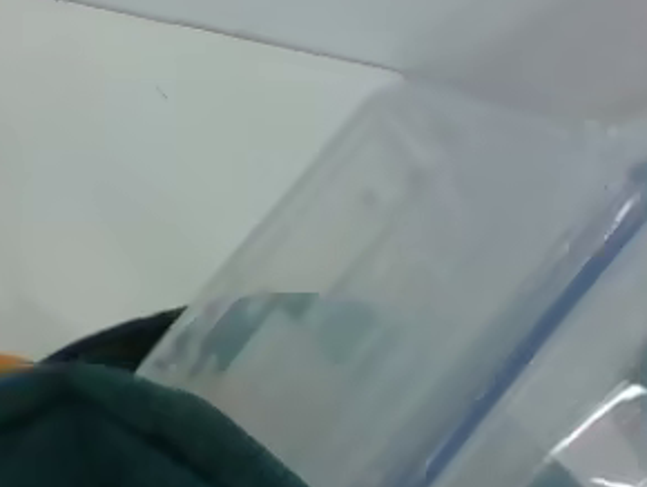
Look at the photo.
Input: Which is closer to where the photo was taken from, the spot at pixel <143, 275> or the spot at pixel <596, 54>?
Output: the spot at pixel <143, 275>
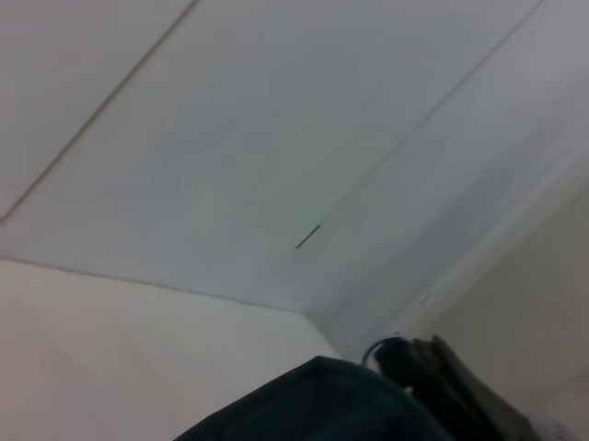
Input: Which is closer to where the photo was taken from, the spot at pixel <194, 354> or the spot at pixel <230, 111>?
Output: the spot at pixel <230, 111>
